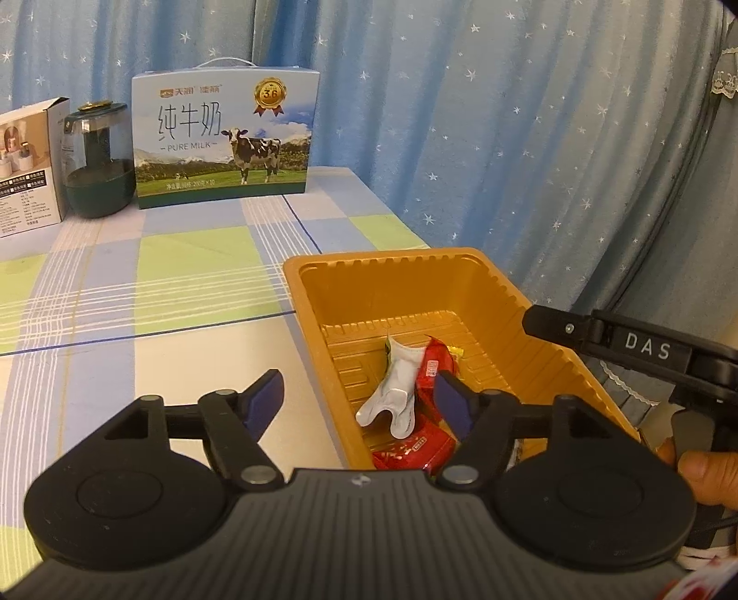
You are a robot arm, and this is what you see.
depth of the spot at pixel (596, 271) = 1029 mm
range to the deep orange plastic tray at pixel (406, 282) = 338 mm
camera depth of the spot at pixel (564, 129) = 733 mm
